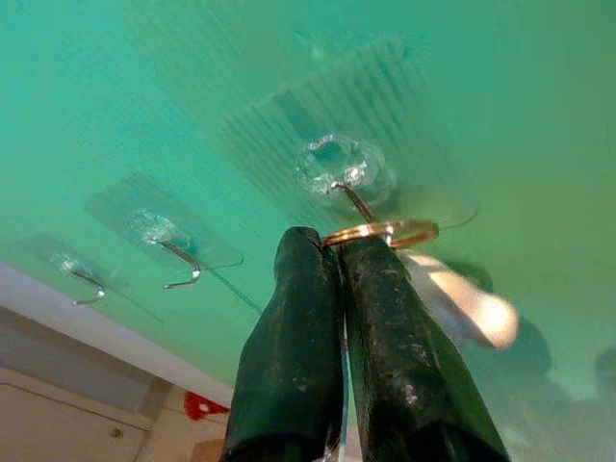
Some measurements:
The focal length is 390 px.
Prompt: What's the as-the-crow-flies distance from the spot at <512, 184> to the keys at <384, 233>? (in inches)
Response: 1.4 in

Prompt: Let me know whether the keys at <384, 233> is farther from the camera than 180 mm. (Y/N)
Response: N

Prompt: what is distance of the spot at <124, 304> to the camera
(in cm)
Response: 28.9 cm

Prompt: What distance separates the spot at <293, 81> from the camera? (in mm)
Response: 94 mm

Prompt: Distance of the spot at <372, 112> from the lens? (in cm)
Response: 9.5 cm

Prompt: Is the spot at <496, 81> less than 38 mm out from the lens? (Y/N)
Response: N

